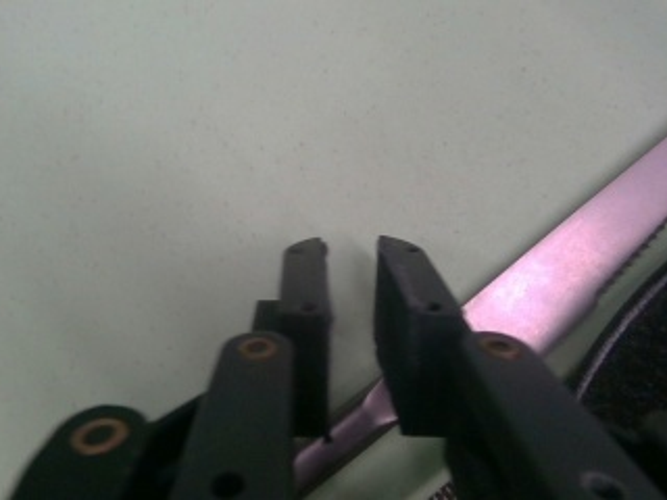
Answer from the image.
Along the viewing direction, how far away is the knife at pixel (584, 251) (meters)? Roughly 0.116 meters.
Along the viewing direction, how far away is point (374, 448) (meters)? Roughly 0.115 meters.
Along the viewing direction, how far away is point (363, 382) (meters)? Roughly 0.118 meters.
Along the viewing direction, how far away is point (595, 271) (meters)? Roughly 0.115 meters.
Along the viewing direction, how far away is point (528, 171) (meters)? Roughly 0.124 meters.
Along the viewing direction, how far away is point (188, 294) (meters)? Roughly 0.122 meters.
